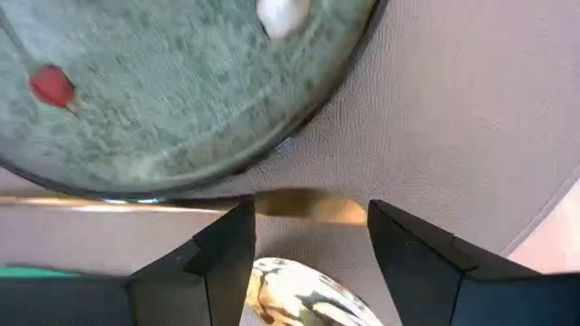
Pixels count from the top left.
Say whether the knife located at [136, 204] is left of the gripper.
yes
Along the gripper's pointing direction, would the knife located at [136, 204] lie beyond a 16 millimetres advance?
yes
